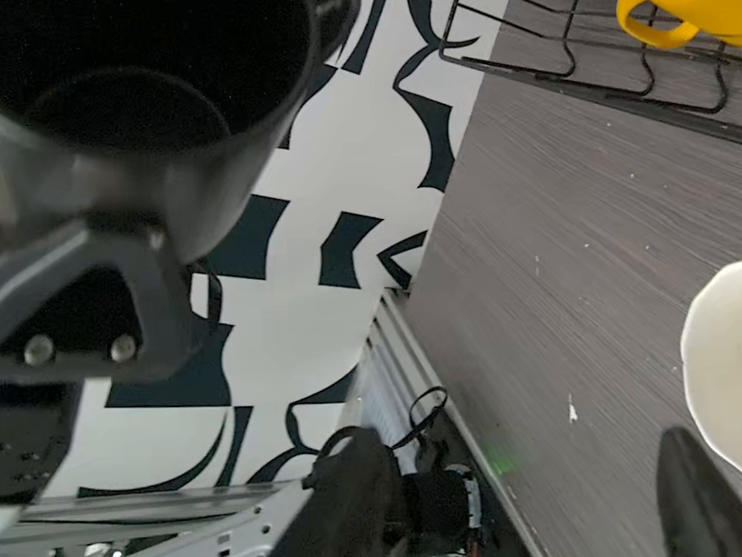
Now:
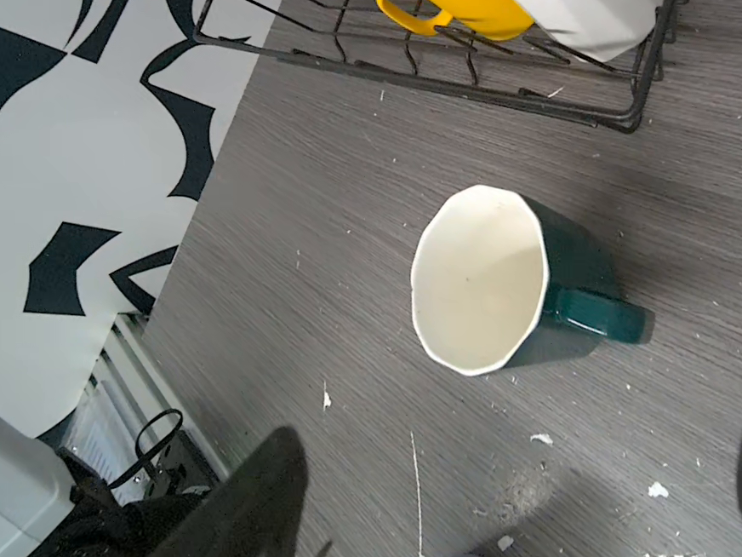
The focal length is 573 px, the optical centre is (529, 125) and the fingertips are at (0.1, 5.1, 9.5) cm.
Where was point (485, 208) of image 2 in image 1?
out of view
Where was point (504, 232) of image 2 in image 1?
out of view
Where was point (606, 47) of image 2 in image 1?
out of view
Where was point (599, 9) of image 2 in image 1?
out of view
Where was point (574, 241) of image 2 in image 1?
out of view
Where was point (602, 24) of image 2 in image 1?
out of view
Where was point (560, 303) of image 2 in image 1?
out of view
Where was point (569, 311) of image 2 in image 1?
out of view
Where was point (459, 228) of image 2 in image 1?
[736, 294]
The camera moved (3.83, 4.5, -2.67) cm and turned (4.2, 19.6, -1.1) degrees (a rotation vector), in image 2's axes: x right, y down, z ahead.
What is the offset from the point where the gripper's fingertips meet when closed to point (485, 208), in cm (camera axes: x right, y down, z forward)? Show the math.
Same point in image 1: out of view, so can't triangulate
Depth by eye ≈ 30.5 cm
Right of the camera ≈ -2.4 cm
Down from the camera ≈ 4.1 cm
Offset = (right, down, depth) − fingertips = (-2.4, 4.1, 30.5) − (0.1, 5.1, 9.5) = (-2.5, -1.0, 21.0) cm
Between the fingers? no
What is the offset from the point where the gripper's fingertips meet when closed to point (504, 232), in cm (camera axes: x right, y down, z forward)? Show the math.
Same point in image 1: out of view, so can't triangulate
Depth by eye ≈ 33.1 cm
Right of the camera ≈ -1.5 cm
Down from the camera ≈ 5.7 cm
Offset = (right, down, depth) − fingertips = (-1.5, 5.7, 33.1) − (0.1, 5.1, 9.5) = (-1.6, 0.6, 23.6) cm
Between the fingers? no
